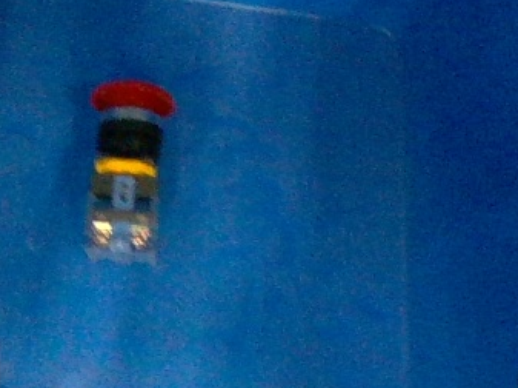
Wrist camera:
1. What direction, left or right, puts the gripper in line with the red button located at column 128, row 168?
Looks like left.
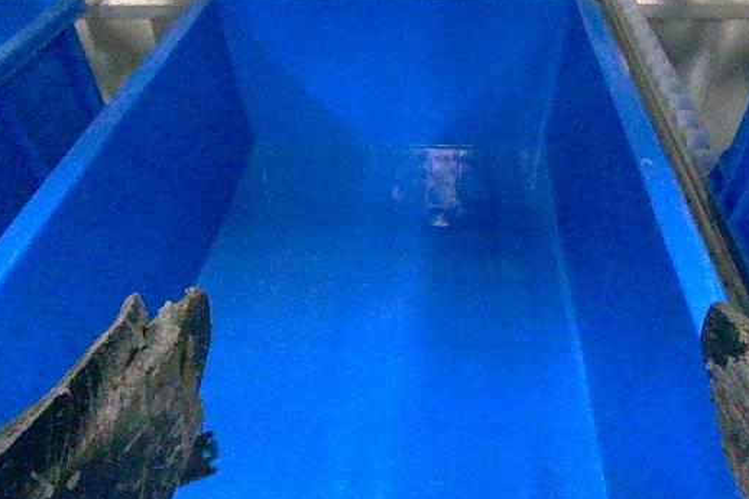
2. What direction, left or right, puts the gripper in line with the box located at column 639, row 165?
Looks like right.
